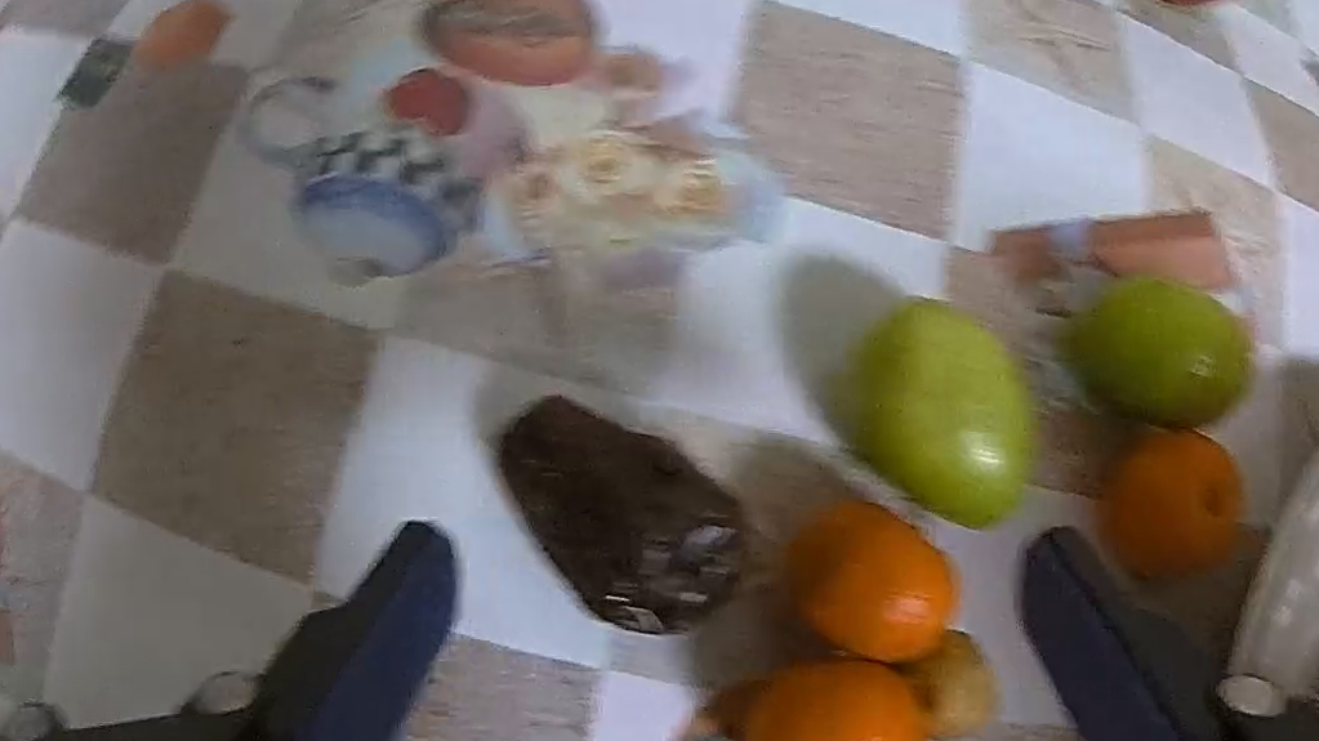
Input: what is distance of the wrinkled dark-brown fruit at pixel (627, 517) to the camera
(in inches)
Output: 5.7 in from the camera.
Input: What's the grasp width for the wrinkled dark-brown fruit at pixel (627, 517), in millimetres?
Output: roughly 34 mm
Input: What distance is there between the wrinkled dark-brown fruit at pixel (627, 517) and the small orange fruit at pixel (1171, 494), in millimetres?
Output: About 131 mm.
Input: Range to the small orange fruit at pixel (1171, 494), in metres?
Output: Roughly 0.171 m.
